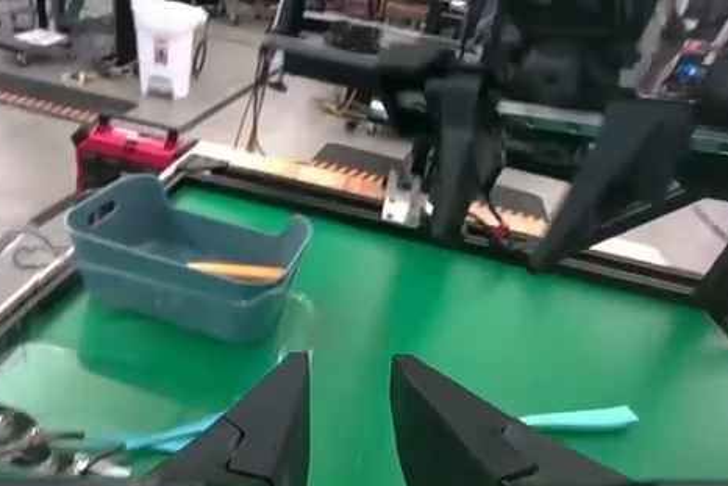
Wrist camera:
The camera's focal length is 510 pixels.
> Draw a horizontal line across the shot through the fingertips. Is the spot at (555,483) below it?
yes
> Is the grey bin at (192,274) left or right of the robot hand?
left
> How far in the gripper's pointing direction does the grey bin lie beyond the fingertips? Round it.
around 28 cm
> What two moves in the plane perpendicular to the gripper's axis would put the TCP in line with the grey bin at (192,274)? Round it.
left: 10 cm, then down: 7 cm
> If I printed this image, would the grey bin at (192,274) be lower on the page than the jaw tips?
no
